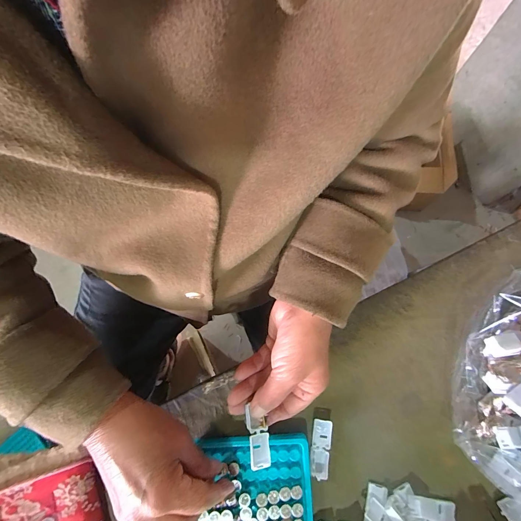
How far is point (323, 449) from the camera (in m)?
0.29
